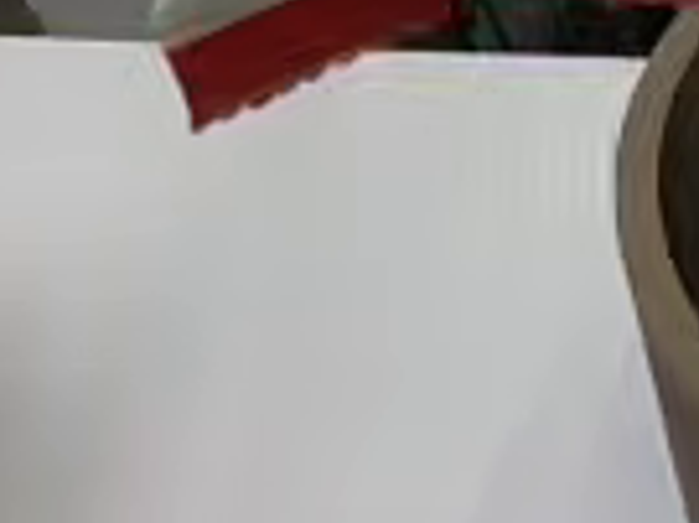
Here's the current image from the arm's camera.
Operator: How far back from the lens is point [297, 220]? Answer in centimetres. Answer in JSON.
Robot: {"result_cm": 56.0}
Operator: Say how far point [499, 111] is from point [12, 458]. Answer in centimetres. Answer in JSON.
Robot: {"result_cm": 20.8}
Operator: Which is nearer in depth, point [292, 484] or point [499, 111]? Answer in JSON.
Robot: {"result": "point [292, 484]"}
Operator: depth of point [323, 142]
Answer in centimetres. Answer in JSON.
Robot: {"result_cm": 58.5}
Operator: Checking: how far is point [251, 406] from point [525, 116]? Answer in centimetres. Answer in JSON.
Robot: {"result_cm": 15.1}
